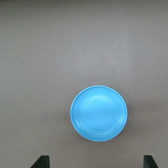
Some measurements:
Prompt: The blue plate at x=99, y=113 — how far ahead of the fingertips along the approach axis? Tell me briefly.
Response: The blue plate at x=99, y=113 is 40.9 cm ahead.

